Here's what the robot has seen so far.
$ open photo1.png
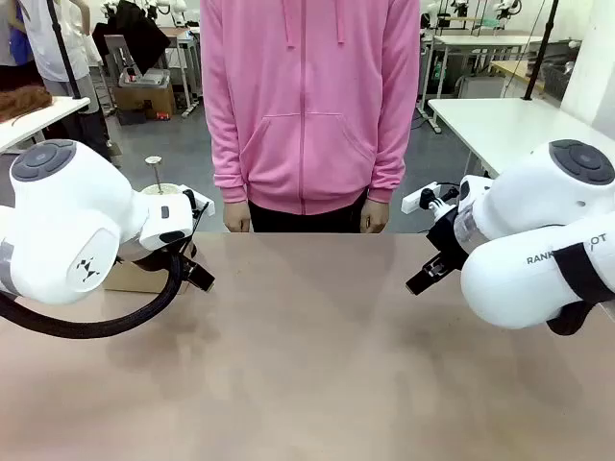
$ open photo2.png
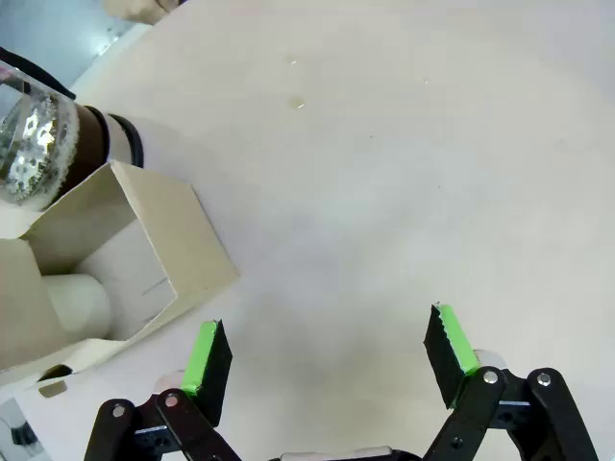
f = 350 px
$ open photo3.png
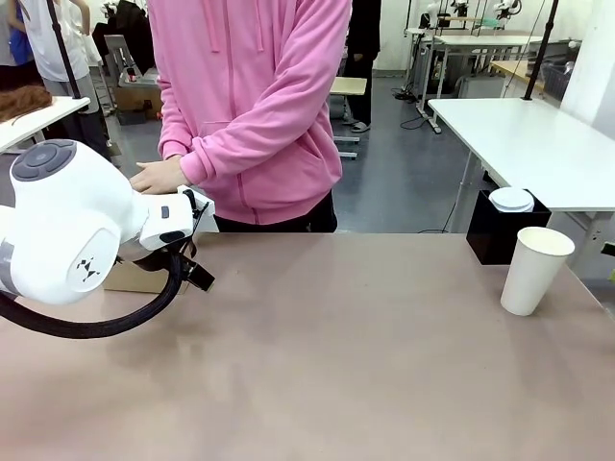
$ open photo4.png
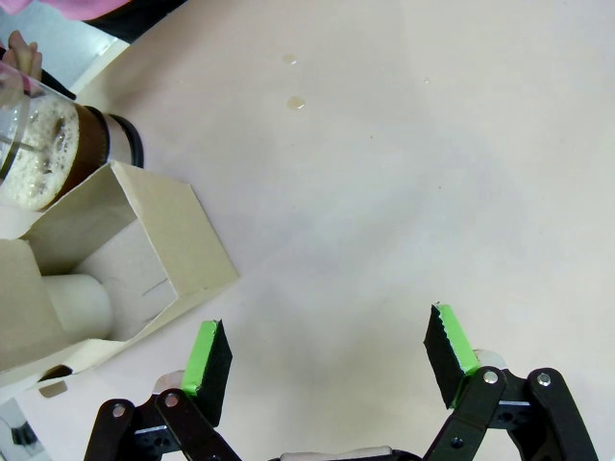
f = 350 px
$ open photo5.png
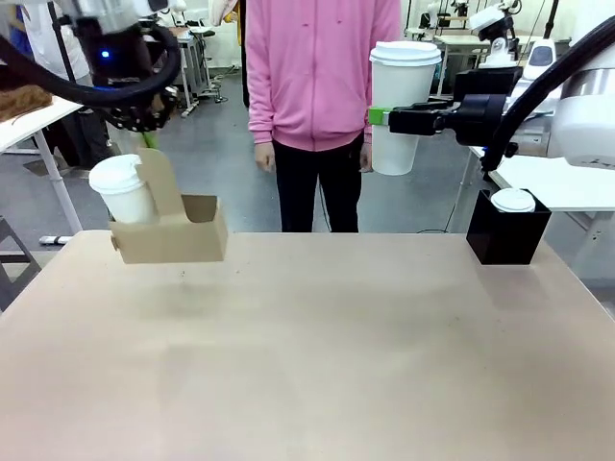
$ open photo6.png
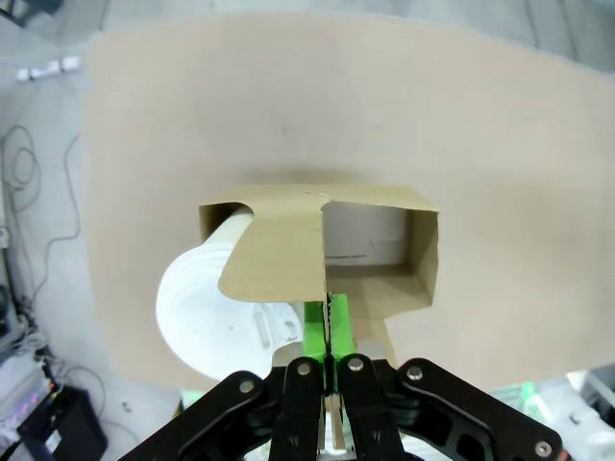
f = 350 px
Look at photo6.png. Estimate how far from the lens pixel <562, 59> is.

Maybe 409 millimeters.

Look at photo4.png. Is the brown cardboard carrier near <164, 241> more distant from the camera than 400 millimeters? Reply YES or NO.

NO

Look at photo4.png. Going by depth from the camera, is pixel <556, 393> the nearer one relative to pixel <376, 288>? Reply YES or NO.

YES

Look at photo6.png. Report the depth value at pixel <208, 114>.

Roughly 447 millimeters.

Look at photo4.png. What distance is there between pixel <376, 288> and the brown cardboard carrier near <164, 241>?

It's about 140 millimeters.

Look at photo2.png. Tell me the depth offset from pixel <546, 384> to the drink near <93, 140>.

135 millimeters more distance.

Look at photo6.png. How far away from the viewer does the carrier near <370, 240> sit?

Roughly 460 millimeters.

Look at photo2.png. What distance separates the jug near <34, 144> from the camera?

Estimated at 165 millimeters.

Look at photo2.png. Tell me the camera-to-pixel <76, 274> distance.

That's 267 millimeters.

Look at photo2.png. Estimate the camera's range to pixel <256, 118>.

Its depth is about 253 millimeters.

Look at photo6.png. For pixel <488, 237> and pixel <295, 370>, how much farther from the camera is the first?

That's about 373 millimeters.

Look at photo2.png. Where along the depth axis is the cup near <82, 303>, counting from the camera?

Somewhere near 219 millimeters.

